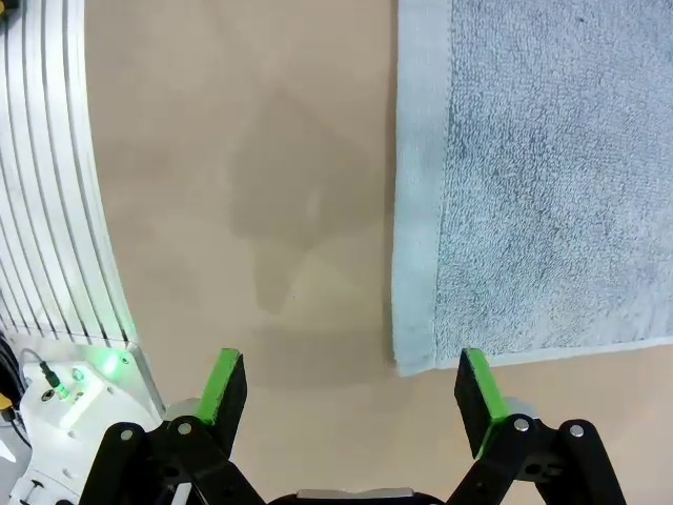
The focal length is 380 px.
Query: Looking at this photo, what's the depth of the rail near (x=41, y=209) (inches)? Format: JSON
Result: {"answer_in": 11.7}
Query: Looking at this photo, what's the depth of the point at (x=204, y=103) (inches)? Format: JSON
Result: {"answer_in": 5.0}
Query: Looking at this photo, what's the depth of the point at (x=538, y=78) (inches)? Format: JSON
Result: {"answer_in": 4.5}
